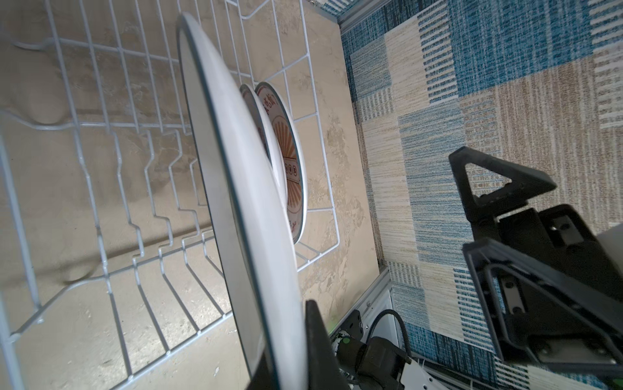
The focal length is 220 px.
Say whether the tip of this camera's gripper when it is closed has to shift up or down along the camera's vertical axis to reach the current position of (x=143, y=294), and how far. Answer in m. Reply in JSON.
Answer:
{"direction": "down", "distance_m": 0.068}

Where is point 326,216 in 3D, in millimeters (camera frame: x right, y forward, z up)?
(65, 519, -61)

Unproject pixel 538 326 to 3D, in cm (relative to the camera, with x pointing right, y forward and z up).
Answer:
(13.8, 12.6, -7.4)

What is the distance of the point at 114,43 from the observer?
0.262m

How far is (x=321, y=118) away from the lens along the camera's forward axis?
0.532 metres

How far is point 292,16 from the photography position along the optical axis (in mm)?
489

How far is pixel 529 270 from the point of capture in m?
0.114

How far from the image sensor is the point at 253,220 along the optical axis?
58 millimetres

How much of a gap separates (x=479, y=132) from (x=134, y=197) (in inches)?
26.31

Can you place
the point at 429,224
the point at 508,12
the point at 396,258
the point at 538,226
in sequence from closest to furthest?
1. the point at 538,226
2. the point at 508,12
3. the point at 429,224
4. the point at 396,258

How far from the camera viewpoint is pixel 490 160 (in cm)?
18.1

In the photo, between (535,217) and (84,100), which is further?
(84,100)

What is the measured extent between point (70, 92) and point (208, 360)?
35.2cm

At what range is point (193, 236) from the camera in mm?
306

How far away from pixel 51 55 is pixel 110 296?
24.8 centimetres

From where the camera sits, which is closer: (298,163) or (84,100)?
(298,163)

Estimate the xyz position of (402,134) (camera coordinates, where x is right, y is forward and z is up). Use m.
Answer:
(0.291, 0.615, 0.143)

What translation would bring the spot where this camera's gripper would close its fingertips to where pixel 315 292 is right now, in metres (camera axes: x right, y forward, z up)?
(0.036, 0.379, -0.159)

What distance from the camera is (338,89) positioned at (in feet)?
1.947

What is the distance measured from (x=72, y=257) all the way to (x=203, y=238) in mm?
132

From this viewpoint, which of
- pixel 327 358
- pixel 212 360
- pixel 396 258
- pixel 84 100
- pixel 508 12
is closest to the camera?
pixel 327 358

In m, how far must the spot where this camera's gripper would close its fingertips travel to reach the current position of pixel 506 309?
0.143

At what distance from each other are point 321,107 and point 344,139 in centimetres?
11.0

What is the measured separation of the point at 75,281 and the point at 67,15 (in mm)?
267

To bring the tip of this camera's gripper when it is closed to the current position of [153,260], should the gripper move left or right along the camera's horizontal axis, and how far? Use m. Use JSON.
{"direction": "left", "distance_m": 0.181}

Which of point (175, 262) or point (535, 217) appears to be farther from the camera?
point (175, 262)

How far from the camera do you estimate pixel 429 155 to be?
576 millimetres
